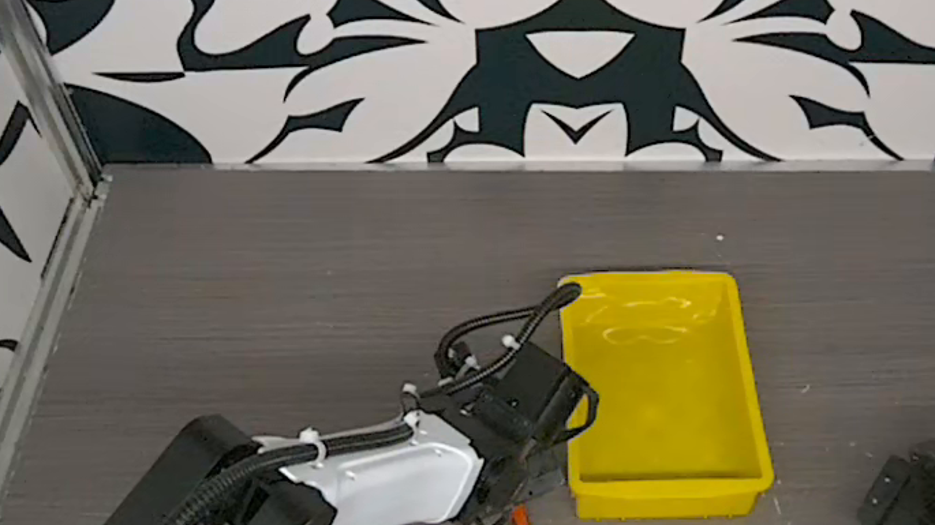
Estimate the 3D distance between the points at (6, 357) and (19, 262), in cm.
10.8
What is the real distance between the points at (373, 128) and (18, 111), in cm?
39.2
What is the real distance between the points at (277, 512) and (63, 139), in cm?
86.5
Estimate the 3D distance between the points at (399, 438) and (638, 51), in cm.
66.8
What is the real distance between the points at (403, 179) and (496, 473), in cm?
63.8
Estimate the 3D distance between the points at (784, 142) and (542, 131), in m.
0.296
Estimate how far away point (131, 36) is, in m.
1.143
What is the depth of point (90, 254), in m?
1.201
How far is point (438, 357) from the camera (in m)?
0.876
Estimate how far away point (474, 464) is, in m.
0.671
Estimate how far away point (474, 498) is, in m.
0.706
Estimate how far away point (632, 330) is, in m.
1.092
